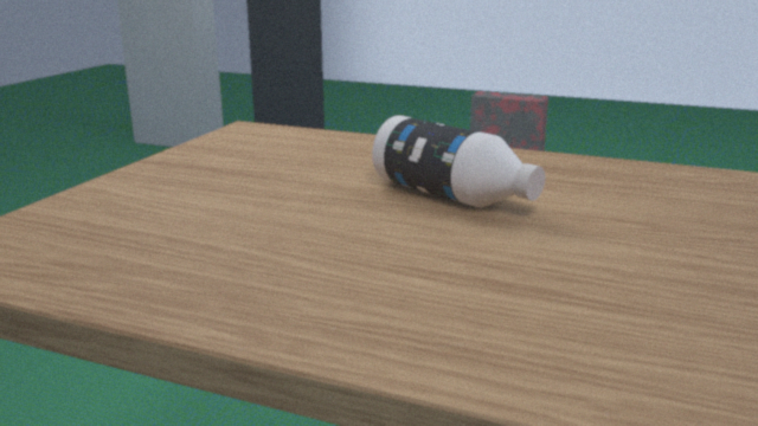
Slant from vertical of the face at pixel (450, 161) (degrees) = 22
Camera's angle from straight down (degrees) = 69
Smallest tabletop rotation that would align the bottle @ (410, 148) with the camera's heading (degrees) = 47
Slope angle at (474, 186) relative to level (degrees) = 81
